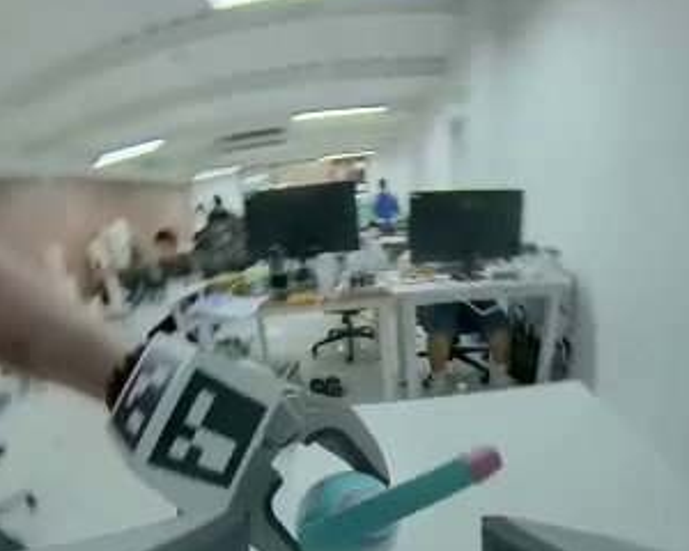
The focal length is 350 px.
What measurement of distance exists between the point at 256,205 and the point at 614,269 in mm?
1741

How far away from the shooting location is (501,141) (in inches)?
96.27

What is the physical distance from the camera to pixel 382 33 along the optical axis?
3215 mm

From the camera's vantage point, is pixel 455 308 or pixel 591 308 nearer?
pixel 591 308

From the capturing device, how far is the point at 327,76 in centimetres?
397.3

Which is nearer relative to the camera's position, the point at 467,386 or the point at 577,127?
the point at 577,127

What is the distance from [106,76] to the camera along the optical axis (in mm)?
3208

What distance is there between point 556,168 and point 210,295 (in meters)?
2.028

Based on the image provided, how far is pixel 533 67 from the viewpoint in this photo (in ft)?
6.146

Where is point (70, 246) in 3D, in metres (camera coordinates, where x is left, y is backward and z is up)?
(3.750, -4.171, 0.533)

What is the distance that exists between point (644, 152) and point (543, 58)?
3.382 ft

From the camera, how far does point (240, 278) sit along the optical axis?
183.3 centimetres

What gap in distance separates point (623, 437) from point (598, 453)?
74 mm

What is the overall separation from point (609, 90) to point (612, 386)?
1.364 meters

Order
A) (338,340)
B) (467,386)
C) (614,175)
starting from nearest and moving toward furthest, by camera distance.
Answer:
1. (614,175)
2. (467,386)
3. (338,340)

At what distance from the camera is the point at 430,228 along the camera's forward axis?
171.0 centimetres

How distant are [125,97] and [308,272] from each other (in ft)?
13.026

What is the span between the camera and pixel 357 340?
9.479 feet

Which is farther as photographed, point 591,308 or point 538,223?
point 538,223

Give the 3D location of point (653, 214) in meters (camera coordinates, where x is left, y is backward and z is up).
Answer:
(-1.180, -1.075, 0.291)

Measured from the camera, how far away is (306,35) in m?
3.214

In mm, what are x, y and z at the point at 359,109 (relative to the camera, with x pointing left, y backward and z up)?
(-178, -4512, 2215)

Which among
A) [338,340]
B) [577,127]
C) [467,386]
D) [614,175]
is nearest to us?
[614,175]
